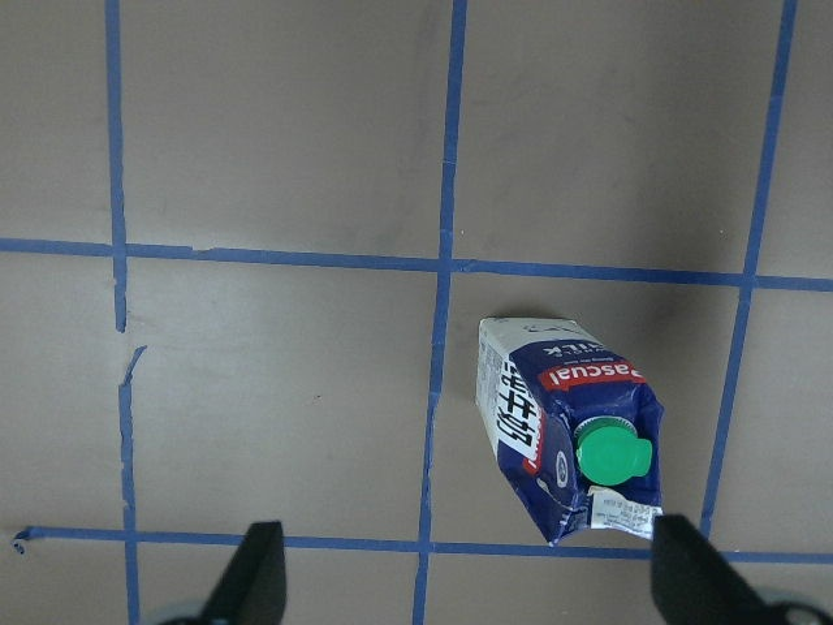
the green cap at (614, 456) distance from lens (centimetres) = 29.2
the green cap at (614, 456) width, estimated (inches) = 1.4
